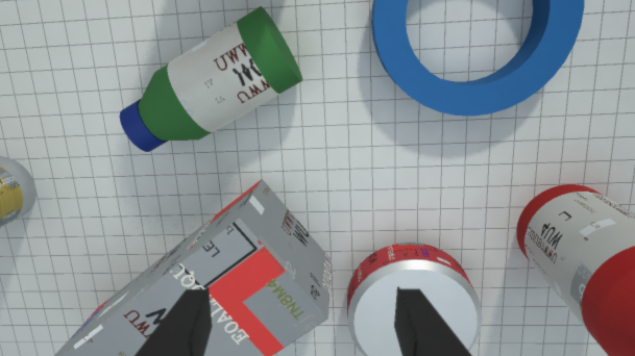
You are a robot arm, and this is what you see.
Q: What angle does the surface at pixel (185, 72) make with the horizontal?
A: ~33°
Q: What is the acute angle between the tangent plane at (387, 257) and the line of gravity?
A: ~0°
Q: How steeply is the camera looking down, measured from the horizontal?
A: ~73°
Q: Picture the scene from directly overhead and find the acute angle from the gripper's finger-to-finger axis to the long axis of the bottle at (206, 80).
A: ~29°
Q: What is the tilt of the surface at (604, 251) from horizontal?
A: ~90°
